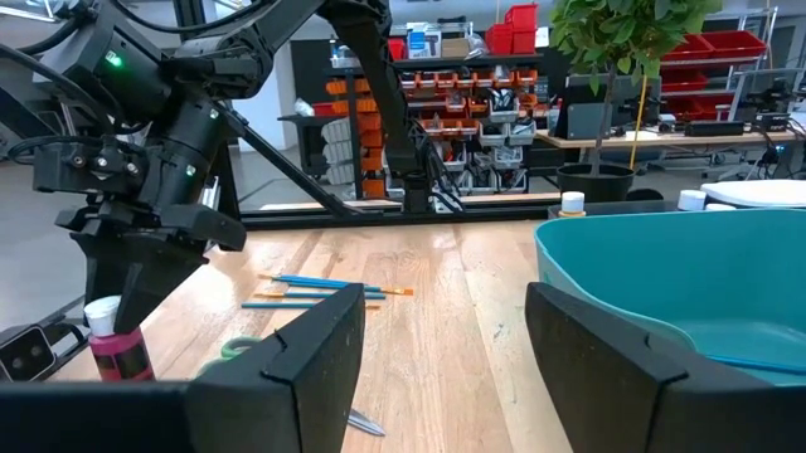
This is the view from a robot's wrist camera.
Operator: To move the view from the green scissors near <359, 422> over to the white cap near <102, 308>, should the camera pan right or left?
Robot: left
Operator: Once the picture is rotated 180 degrees, which would have the larger top-origin y pixel value, the white cap near <102, 308> or the green scissors near <359, 422>?
Robot: the white cap
Operator: For someone facing the lens head-on, which arm, right or left, could reach the white cap near <102, 308> without crossing their body?
Robot: right
Operator: In top-left-origin pixel coordinates, is the y of the green scissors near <359, 422> minus the y of the white cap near <102, 308> positive or negative?
Robot: positive
